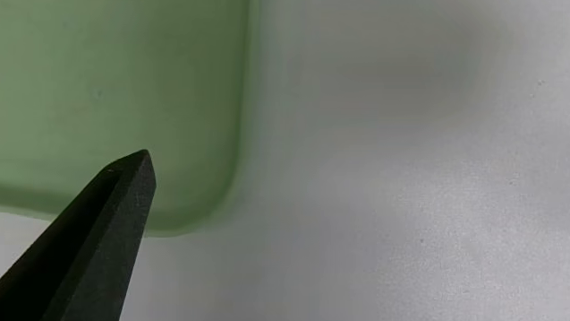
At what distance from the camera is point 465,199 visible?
0.687 ft

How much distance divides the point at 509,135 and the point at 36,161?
0.597 feet

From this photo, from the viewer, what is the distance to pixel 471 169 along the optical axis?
0.21 meters

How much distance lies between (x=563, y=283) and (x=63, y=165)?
0.650 ft

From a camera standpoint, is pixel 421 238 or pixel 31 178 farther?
pixel 31 178

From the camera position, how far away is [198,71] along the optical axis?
21.8cm

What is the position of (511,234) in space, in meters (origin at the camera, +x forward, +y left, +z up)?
(0.209, -0.084, -0.027)

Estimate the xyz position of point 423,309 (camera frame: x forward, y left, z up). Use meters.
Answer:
(0.221, -0.055, -0.058)

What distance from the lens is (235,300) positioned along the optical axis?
0.24 meters

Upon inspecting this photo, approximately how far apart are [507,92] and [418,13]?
0.04m

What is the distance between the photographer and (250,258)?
230mm

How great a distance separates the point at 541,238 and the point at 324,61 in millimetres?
103

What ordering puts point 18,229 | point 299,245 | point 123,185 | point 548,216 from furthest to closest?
point 18,229 > point 299,245 > point 548,216 > point 123,185

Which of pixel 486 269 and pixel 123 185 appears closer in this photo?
pixel 123 185

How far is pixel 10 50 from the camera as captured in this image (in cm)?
23.0

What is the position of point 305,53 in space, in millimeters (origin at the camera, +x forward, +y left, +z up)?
(211, -8, 38)

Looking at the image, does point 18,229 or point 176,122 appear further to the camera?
point 18,229

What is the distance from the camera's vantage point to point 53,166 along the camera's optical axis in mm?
236

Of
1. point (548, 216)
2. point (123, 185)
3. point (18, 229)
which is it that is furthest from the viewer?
point (18, 229)

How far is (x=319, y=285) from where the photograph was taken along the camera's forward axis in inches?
8.95

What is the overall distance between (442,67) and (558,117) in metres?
0.04

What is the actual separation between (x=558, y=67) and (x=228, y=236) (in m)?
0.14

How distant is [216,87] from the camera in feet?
0.71
